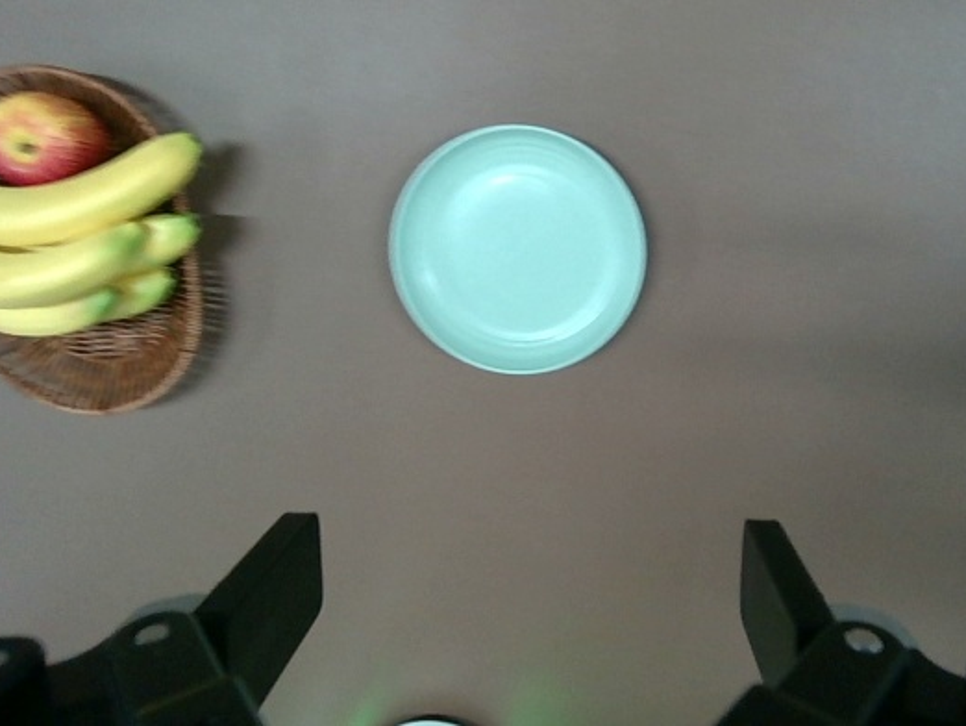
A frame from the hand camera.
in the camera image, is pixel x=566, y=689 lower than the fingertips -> Yes.
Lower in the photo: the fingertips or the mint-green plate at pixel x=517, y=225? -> The fingertips are lower in the photo.
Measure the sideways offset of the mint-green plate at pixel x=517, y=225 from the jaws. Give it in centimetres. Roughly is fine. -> Just about 4 centimetres to the left.
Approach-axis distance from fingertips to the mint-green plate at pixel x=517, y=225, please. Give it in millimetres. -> Around 424 millimetres to go.
